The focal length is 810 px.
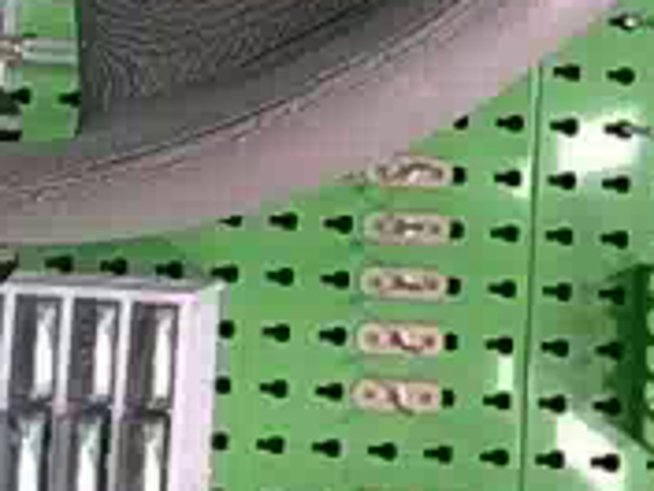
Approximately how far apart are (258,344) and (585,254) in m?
0.296

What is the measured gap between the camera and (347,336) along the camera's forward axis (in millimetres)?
672

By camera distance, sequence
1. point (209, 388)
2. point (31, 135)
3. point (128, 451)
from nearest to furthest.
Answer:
1. point (128, 451)
2. point (209, 388)
3. point (31, 135)

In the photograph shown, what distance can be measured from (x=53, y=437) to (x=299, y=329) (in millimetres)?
217

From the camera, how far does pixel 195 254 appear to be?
0.677m

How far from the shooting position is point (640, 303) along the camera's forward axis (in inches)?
25.45

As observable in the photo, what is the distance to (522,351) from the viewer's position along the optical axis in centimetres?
66.8

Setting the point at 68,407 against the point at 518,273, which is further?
the point at 518,273

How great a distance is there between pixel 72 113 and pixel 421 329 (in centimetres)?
38.5

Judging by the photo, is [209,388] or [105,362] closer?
[105,362]

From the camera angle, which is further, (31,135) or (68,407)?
(31,135)

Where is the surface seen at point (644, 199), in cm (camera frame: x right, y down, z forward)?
(30.0, -4.4, 75.1)

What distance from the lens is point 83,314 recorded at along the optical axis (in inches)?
21.16

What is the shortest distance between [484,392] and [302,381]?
0.150 metres

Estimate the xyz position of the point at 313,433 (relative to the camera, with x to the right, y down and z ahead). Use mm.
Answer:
(-11, 154, 673)

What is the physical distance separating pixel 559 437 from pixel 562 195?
0.721ft

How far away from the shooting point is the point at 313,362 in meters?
0.673

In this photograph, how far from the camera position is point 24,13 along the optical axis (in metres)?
0.756

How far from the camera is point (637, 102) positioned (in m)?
0.751

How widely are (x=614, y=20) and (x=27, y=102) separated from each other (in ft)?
1.869

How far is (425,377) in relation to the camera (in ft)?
2.197

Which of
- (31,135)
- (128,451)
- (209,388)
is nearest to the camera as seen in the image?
(128,451)

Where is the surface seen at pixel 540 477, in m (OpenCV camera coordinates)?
(0.176, 0.190, 0.670)
